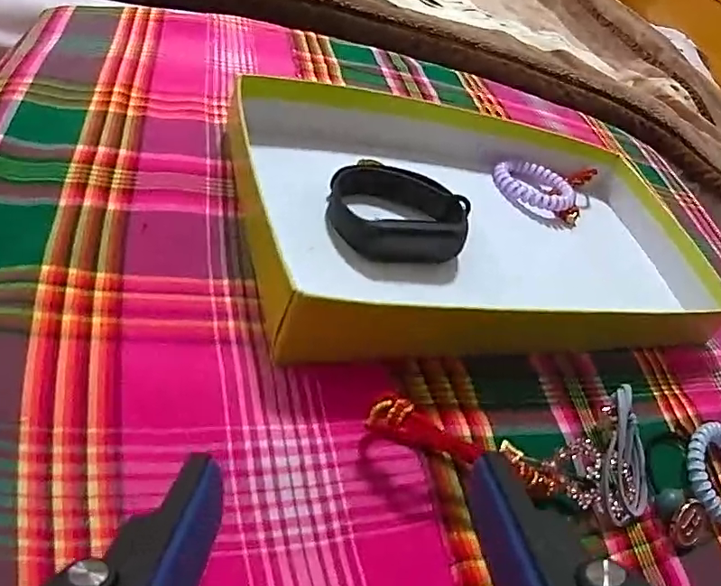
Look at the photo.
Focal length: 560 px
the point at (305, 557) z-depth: 143mm.
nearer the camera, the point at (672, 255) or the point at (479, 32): The point at (672, 255).
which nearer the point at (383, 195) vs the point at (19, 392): The point at (19, 392).
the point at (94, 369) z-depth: 157mm.
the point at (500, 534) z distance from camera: 95mm.
